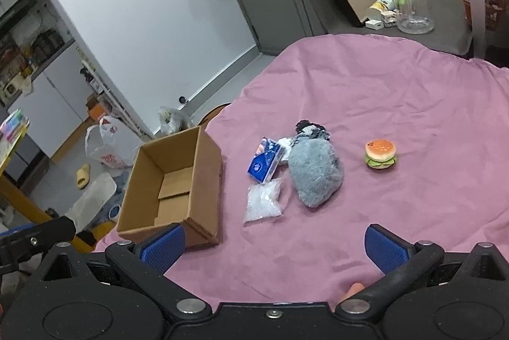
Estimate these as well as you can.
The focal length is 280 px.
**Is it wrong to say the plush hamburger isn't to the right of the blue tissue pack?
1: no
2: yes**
2

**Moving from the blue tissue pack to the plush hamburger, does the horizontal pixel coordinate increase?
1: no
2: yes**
2

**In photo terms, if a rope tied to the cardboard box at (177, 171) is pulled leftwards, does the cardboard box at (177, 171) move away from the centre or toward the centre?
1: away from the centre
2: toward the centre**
1

